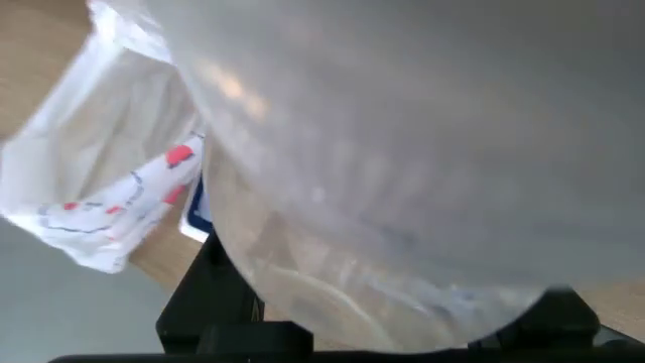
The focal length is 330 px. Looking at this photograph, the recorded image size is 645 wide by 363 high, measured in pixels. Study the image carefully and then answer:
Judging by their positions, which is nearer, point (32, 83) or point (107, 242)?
point (107, 242)

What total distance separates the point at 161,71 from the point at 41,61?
269 mm

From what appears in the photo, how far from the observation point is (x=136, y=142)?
40.8 cm

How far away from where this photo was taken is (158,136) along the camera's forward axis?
1.336 ft

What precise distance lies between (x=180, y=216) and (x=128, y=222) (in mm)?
53

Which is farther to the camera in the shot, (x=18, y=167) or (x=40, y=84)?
(x=40, y=84)

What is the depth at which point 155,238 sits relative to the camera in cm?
37.6

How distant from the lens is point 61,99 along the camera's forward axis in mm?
410

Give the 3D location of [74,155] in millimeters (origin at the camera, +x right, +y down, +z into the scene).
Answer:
(-303, -31, 401)

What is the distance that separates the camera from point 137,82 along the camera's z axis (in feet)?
1.41

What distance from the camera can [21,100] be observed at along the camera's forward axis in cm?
50.6

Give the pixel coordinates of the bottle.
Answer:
(404,172)

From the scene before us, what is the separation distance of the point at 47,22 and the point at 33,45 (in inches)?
1.91

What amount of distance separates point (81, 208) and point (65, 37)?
0.39 m

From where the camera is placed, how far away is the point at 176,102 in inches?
16.21

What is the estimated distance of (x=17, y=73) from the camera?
0.53m

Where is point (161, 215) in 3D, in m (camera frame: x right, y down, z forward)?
(-0.179, 0.038, 0.369)
